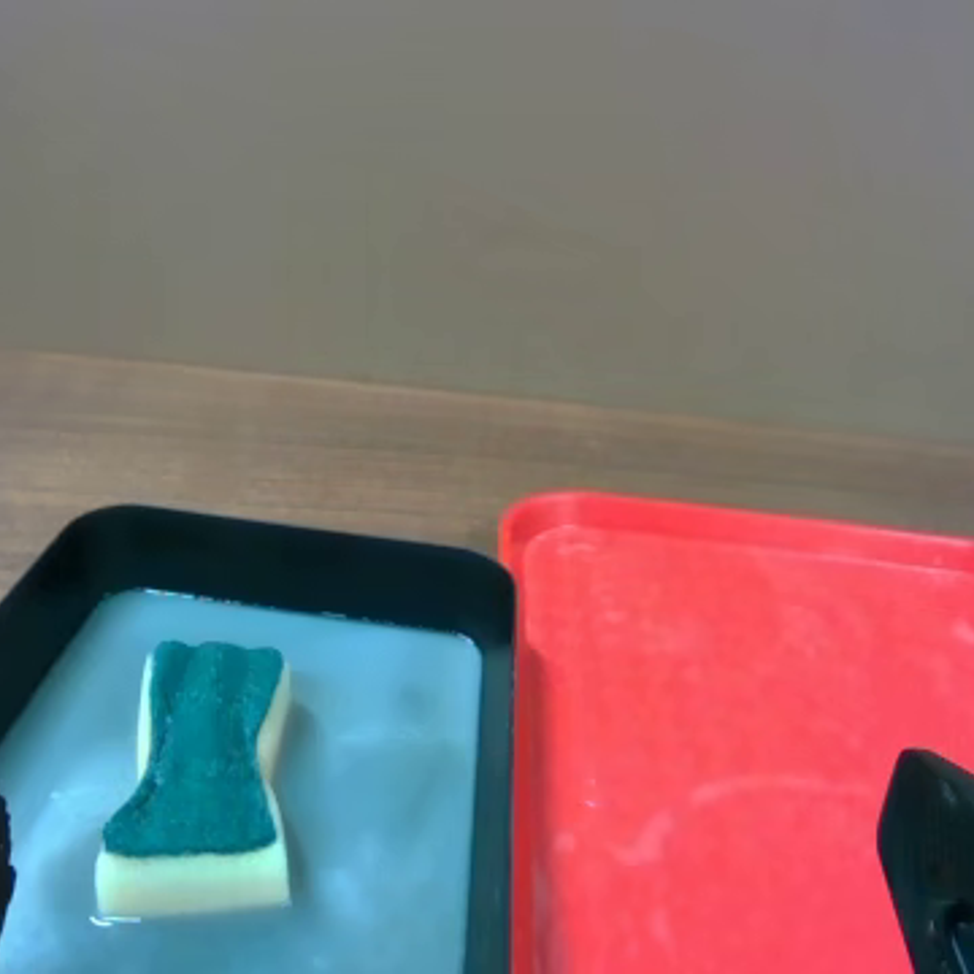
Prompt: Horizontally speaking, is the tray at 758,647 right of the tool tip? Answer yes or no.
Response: yes

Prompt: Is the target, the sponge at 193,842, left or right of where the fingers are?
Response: left

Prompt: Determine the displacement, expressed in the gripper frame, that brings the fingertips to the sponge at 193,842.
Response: 7.2 cm to the left, 13.0 cm down and 11.0 cm forward

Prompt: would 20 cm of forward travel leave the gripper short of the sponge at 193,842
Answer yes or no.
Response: no

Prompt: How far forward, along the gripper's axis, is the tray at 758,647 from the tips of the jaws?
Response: 26.1 cm

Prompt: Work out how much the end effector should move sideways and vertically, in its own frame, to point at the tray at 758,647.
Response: 14.5 cm to the right and 17.2 cm down

